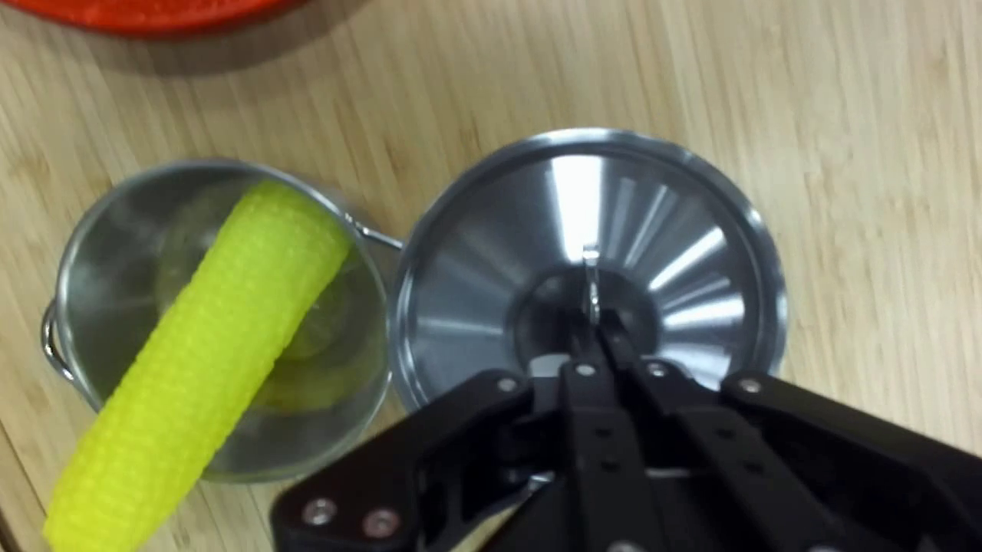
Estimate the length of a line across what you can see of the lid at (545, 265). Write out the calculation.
True span ≈ 11.0 cm
Opposite edges: (397, 275), (775, 250)
Apparent span = √((775 − 397)² + (275 − 250)²) = 379 px
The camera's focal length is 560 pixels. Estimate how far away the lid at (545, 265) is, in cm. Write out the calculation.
Depth = focal length × true span ÷ apparent span = 560 × 11.0 ÷ 379 = 16.3 cm
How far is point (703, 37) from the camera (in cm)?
21.9
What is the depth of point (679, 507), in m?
0.089
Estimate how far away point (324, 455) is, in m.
0.208
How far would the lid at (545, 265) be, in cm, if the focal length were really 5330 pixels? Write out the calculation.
Depth = focal length × true span ÷ apparent span = 5330 × 11.0 ÷ 379 = 154.7 cm
